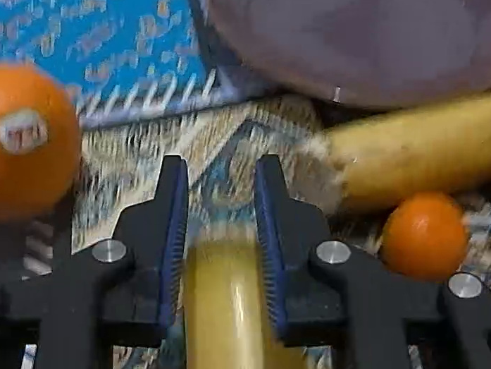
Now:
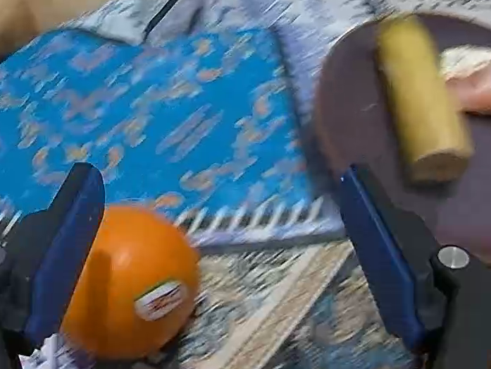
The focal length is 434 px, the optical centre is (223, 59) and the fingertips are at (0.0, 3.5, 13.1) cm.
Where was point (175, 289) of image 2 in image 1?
[36, 124]
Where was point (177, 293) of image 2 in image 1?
[39, 130]
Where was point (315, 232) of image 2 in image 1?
[208, 101]
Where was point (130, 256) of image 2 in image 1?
out of view
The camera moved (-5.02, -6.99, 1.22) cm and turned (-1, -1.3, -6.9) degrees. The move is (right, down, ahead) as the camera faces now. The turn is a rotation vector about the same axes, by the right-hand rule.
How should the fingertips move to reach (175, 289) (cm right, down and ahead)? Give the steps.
In image 1: (36, 124)
Lens distortion: too large to triangulate
Estimated depth: about 13.7 cm
Right of the camera: about -1.7 cm
Down from the camera: about 8.1 cm
From the fingertips = (right, down, depth) - fingertips = (-1.7, 8.1, 13.7) - (0.0, 3.5, 13.1) = (-1.7, 4.6, 0.6) cm
Would the fingertips close on that exact spot? no
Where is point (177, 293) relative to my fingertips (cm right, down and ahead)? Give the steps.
In image 1: (39, 130)
Lens distortion: too large to triangulate
Estimated depth: about 13.6 cm
Right of the camera: about -1.6 cm
Down from the camera: about 8.2 cm
From the fingertips = (right, down, depth) - fingertips = (-1.6, 8.2, 13.6) - (0.0, 3.5, 13.1) = (-1.6, 4.7, 0.5) cm
Would the fingertips close on that exact spot? no
